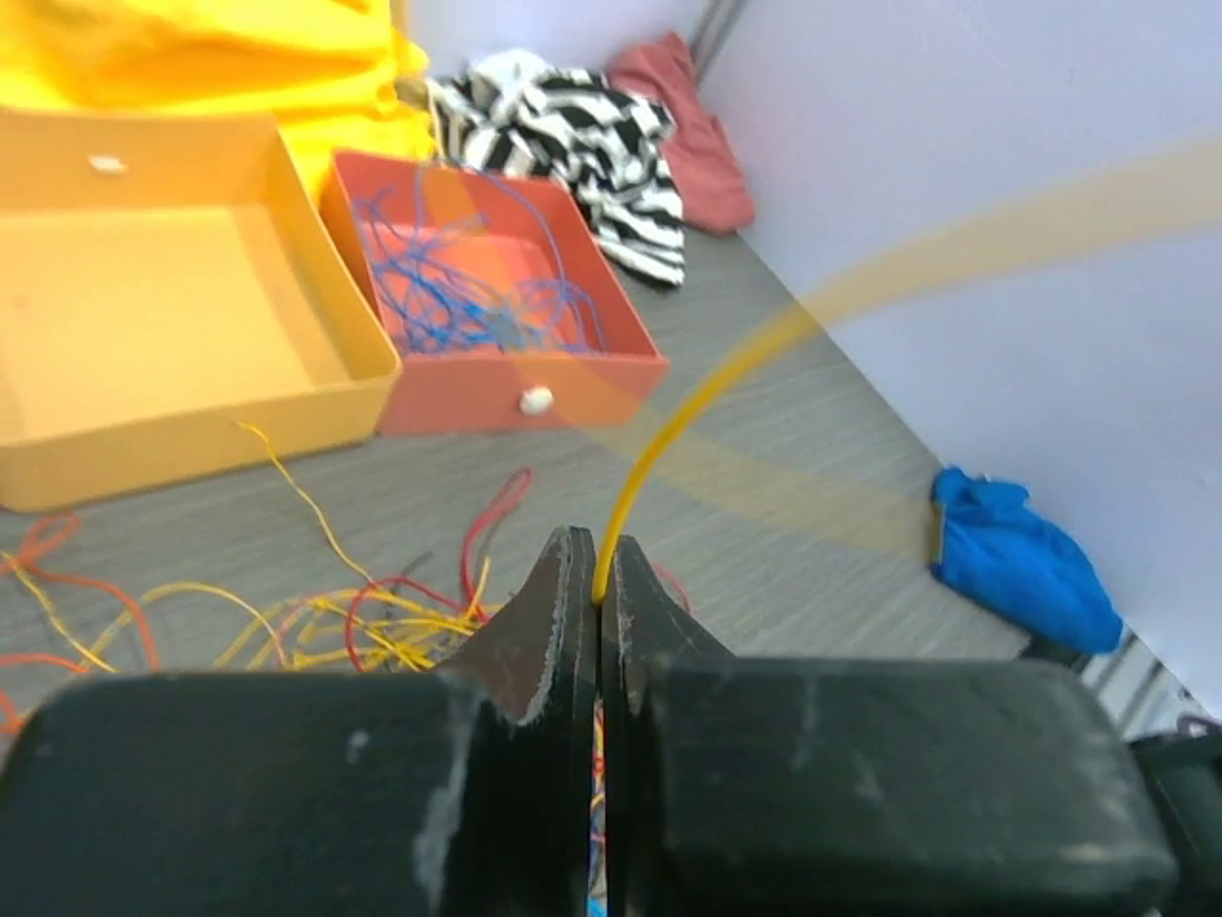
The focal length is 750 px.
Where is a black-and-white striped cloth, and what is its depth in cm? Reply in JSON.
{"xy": [562, 125], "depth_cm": 63.2}
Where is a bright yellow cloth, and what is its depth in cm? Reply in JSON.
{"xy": [312, 62], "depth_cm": 49.4}
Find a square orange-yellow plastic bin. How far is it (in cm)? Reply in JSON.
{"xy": [180, 300], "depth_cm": 42.4}
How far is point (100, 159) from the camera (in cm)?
40.9
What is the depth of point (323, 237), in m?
0.43
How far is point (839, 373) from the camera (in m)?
0.72
